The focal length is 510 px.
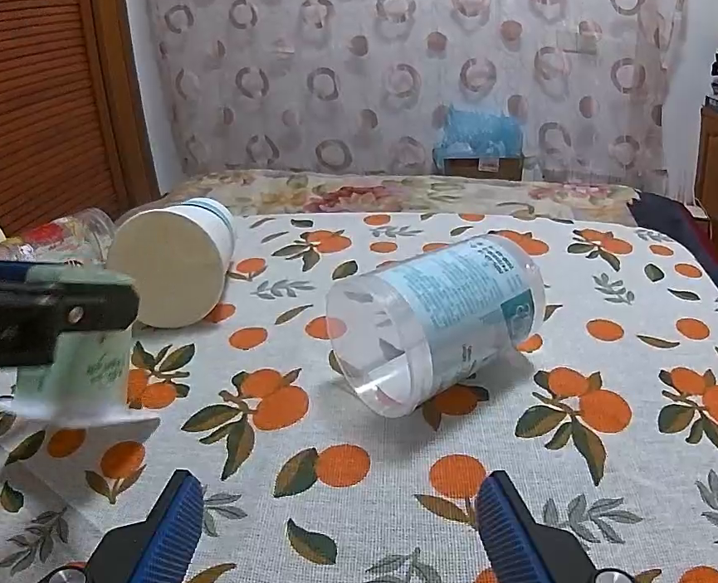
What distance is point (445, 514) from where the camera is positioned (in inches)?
6.23

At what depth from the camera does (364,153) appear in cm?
217.2

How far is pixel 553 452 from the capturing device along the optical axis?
0.178 m

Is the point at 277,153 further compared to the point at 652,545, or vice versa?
the point at 277,153

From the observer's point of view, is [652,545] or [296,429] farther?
[296,429]

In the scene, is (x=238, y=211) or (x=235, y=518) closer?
(x=235, y=518)

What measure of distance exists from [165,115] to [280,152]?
0.615 metres

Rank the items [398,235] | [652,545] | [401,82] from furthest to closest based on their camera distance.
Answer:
[401,82]
[398,235]
[652,545]

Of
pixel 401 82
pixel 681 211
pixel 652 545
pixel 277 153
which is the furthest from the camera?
pixel 277 153

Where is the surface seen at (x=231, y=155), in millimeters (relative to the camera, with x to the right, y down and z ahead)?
(-588, -646, 2290)

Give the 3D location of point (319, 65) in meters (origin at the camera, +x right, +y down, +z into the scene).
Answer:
(-0.160, -0.967, 2.031)

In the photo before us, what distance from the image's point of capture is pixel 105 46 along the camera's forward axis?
4.069 ft

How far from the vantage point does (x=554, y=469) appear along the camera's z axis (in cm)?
17.1

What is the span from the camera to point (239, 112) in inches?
85.93

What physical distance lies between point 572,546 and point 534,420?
117 millimetres

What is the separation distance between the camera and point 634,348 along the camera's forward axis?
0.231m

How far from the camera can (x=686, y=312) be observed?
0.257 m

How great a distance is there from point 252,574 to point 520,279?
0.153 m

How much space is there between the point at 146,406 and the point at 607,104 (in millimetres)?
2108

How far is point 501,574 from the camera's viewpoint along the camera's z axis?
0.091 metres

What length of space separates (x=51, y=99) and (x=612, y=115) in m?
1.959

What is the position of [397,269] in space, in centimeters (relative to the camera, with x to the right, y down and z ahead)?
(1.5, -0.8, 19.6)

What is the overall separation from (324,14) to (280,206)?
1125 millimetres
